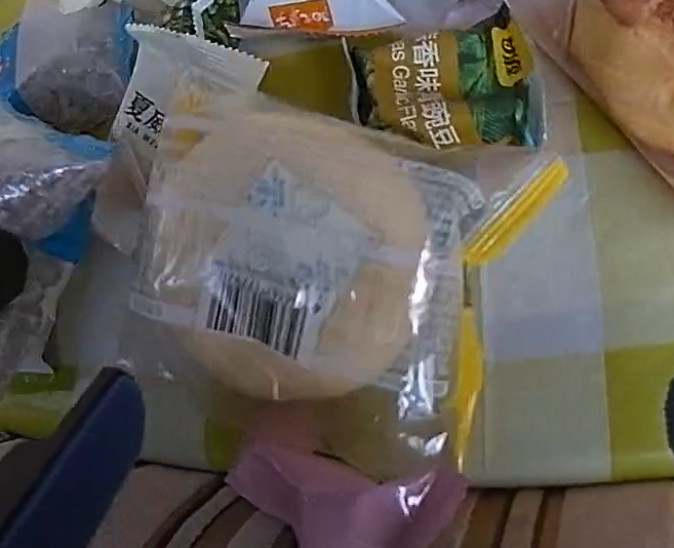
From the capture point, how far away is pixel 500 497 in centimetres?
14.9

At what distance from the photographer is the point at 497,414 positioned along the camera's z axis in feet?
0.503

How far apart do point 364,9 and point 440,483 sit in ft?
0.457

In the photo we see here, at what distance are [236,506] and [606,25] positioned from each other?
6.14 inches

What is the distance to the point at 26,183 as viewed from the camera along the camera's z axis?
0.492 feet

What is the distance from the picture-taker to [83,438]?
0.302ft

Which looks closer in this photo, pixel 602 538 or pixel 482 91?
pixel 602 538

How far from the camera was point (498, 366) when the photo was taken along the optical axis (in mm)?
157

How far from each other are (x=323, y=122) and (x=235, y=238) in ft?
0.109

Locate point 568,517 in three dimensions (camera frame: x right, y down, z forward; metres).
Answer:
(0.053, 0.059, 0.134)

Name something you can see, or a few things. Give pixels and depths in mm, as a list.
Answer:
- pale bun (285, 261): 137 mm

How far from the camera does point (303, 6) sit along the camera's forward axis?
0.188 meters

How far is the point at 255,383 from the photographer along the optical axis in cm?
13.9

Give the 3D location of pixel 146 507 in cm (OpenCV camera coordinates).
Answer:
(-5.5, 6.7, 16.7)

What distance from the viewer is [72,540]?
0.083m

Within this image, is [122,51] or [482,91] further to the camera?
[122,51]

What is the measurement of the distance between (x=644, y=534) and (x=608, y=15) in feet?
0.392

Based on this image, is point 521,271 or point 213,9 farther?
point 213,9
